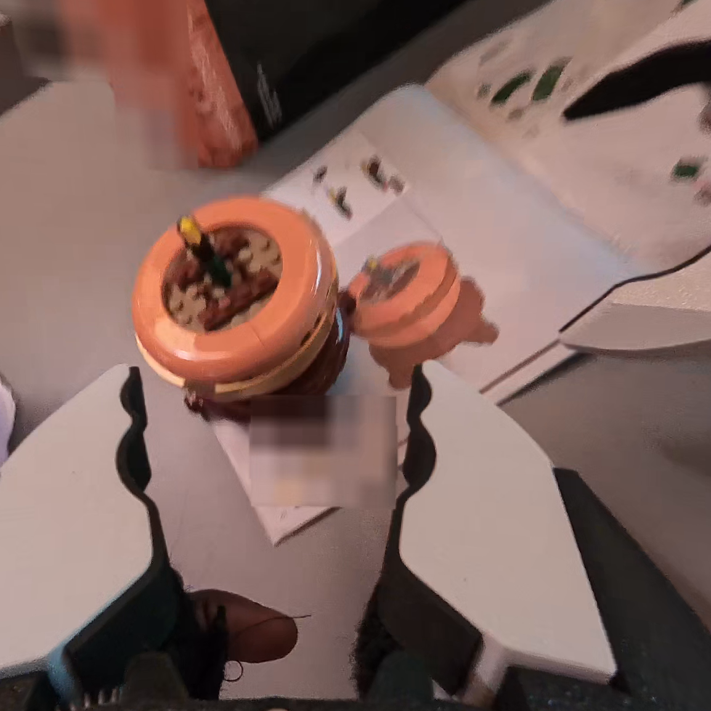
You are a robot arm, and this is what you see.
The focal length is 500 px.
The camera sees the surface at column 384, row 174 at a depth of 28.2 cm.
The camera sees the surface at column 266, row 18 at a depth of 25.8 cm.
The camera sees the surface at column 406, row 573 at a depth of 7.0 cm.
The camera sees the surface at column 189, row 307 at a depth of 18.3 cm.
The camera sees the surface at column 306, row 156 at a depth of 30.2 cm.
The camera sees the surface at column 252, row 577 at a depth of 20.2 cm.
